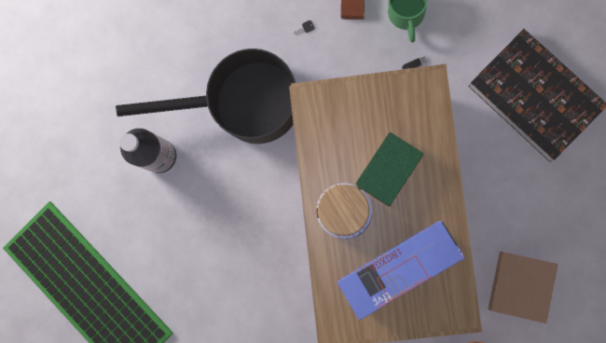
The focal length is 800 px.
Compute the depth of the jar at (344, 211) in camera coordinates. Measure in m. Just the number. 1.19
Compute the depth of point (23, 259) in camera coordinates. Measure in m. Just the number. 1.58
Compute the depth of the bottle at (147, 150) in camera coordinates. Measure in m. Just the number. 1.43
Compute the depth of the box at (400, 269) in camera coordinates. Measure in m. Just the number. 1.06
